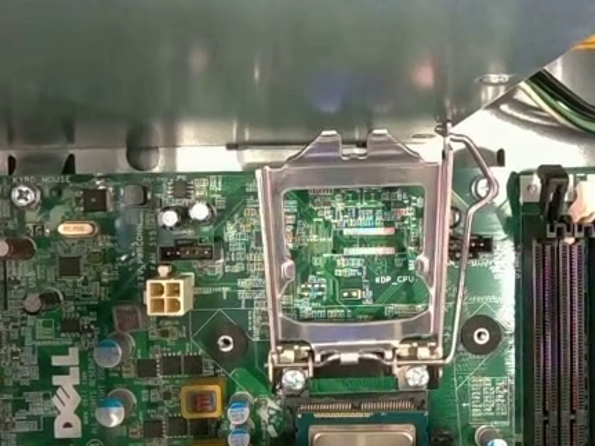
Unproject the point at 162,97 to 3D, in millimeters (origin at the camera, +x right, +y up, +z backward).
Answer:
(-25, 23, -104)

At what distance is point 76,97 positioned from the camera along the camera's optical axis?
0.338ft

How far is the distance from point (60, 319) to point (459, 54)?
135mm

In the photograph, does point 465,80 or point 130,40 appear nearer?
point 130,40

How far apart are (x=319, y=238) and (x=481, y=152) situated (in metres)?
0.06

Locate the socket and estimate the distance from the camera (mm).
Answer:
(359,408), 151 mm

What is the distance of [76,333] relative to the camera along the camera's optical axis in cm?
16.1

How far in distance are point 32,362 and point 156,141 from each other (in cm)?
7.4

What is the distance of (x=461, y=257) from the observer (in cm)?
14.6

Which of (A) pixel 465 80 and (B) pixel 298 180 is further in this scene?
(B) pixel 298 180

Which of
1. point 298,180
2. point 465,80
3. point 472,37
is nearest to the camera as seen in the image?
point 472,37

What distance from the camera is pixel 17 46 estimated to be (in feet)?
0.24

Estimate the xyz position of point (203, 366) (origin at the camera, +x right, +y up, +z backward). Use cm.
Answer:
(-2.7, -4.2, -16.0)

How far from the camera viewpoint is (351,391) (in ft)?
0.50

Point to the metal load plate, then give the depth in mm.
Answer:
(352,247), 160 mm

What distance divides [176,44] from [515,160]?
0.12 meters

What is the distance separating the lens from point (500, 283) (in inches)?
6.25

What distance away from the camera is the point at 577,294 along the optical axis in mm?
153

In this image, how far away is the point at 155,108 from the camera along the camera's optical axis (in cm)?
11.4
